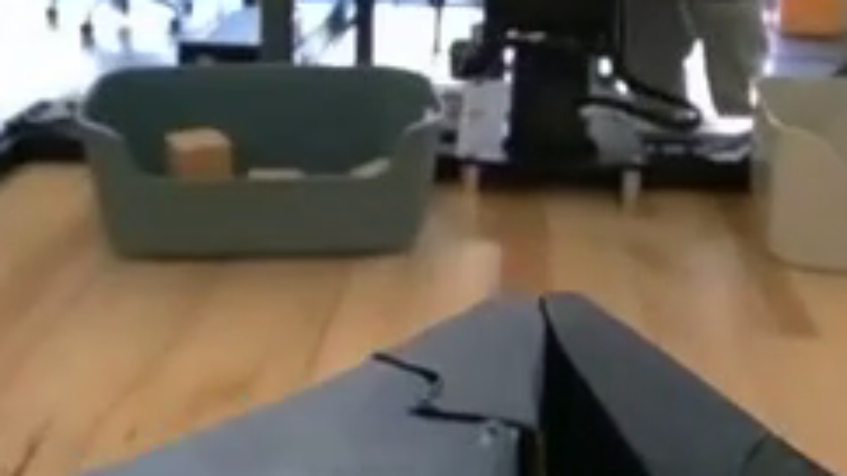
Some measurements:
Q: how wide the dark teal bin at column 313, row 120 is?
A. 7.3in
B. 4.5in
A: A. 7.3in
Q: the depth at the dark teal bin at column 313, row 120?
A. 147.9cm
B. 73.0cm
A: B. 73.0cm
